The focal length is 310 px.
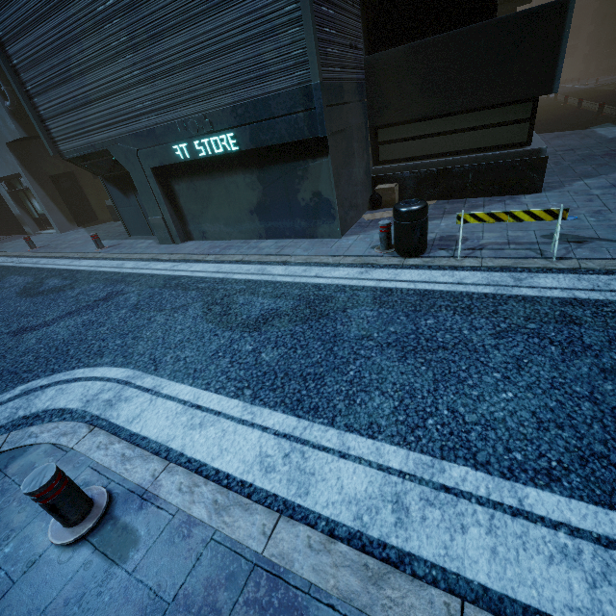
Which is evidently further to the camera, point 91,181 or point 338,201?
point 91,181

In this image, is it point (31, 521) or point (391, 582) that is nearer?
point (391, 582)

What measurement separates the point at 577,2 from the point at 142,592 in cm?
10252

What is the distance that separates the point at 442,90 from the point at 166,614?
31.4ft

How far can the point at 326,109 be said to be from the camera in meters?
5.98

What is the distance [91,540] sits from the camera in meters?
2.47

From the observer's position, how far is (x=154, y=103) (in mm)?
7172

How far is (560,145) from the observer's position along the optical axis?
11250mm

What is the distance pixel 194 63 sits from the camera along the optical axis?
625 centimetres

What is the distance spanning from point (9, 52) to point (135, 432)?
11364mm

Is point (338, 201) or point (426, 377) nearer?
point (426, 377)

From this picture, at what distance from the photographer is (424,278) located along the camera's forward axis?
5023 mm

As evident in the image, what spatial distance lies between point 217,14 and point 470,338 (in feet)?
23.0

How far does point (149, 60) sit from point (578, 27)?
97127 mm

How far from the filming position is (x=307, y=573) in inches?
79.6

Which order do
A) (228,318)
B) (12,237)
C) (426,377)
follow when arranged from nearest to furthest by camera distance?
(426,377) → (228,318) → (12,237)

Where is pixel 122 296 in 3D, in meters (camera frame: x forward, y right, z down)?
(6.77, -4.07, -0.24)

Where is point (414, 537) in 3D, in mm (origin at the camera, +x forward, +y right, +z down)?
(2113, 730, 1575)

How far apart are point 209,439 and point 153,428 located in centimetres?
76

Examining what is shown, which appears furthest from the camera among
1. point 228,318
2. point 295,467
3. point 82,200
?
point 82,200

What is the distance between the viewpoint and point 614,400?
2658mm

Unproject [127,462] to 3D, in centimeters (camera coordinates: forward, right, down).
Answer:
(302, -177, 151)

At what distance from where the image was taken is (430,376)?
326cm
